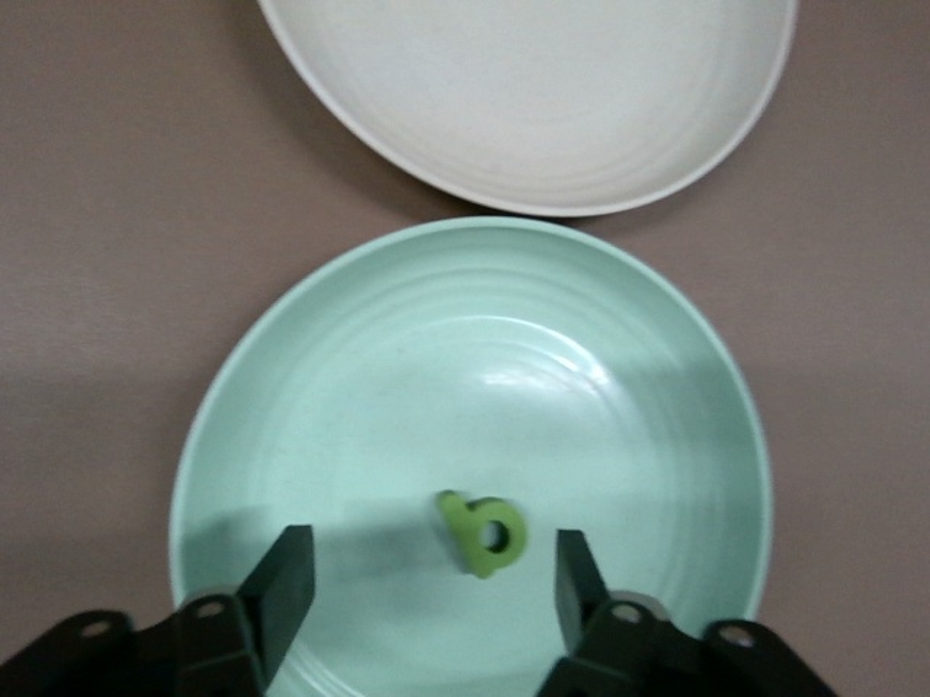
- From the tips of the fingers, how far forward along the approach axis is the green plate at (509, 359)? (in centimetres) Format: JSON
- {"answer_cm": 5}
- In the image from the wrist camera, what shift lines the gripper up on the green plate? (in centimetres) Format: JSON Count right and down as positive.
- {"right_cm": 2, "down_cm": -6}
